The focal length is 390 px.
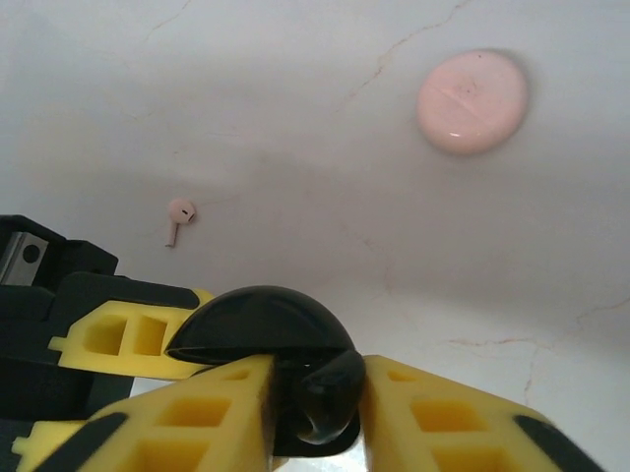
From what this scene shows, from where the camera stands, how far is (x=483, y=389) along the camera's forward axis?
174 millimetres

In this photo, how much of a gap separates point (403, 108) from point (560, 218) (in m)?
0.095

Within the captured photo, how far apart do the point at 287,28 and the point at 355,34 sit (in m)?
0.048

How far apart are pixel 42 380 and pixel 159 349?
0.033 metres

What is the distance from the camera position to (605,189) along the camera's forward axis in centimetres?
16.8

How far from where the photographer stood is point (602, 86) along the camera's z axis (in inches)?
6.90

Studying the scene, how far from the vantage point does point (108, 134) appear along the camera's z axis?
0.295 metres

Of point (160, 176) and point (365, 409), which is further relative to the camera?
point (160, 176)

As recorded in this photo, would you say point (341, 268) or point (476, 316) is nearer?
point (476, 316)

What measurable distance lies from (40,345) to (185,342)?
0.146 feet

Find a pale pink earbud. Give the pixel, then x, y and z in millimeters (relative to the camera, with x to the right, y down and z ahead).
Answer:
(179, 217), at (-85, -12, 246)

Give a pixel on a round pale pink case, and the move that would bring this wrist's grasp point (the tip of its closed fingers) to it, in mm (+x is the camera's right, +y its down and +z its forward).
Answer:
(472, 101), offset (71, -95, 81)

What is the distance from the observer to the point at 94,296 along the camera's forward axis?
109 millimetres

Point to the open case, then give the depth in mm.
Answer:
(258, 320), 89 mm

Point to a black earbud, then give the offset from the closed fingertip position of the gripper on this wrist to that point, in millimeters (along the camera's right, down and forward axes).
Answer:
(333, 392), offset (3, -3, -19)

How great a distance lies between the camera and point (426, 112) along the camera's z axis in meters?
0.186

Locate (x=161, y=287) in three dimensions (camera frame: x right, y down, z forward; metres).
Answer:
(-0.044, 0.015, 0.112)

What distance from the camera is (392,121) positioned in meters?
0.210

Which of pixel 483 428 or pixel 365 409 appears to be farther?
pixel 365 409

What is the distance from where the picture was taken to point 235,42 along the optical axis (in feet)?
0.858

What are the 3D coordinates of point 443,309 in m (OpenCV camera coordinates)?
(0.063, 0.035, 0.186)
